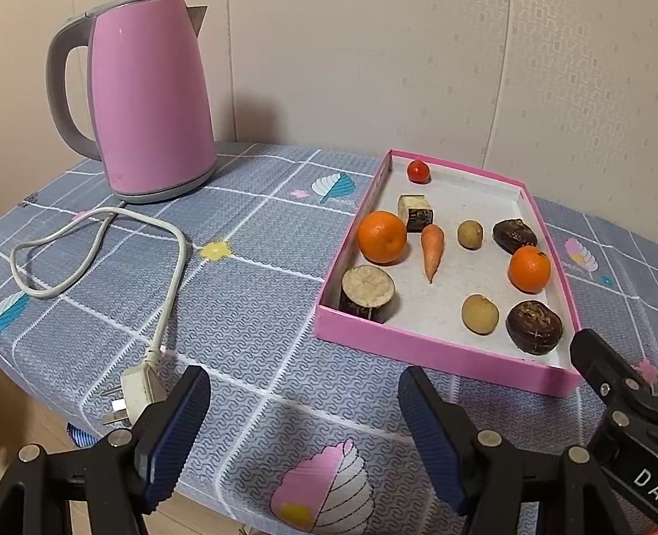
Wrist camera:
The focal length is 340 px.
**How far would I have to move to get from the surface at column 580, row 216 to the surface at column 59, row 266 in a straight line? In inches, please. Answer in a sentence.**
The vector from the surface at column 580, row 216 to the surface at column 59, row 266 has a length of 25.8 in.

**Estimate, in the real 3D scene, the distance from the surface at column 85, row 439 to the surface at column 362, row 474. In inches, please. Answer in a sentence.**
Measured in 3D, the distance from the surface at column 85, row 439 to the surface at column 362, row 474 is 11.1 in.

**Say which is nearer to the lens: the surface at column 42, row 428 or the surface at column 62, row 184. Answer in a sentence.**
Of the surface at column 42, row 428 and the surface at column 62, row 184, nearest the camera position is the surface at column 62, row 184.

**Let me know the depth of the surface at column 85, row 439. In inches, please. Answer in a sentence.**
From the lens, the surface at column 85, row 439 is about 9.3 in away.

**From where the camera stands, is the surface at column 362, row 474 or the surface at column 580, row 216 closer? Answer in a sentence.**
In the depth comparison of the surface at column 362, row 474 and the surface at column 580, row 216, the closer one is the surface at column 362, row 474.

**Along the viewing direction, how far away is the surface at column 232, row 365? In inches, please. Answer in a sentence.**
The estimated depth of the surface at column 232, row 365 from the camera is 7.6 in.

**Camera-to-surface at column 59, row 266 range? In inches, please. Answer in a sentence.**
The surface at column 59, row 266 appears at a camera distance of 10.0 in.

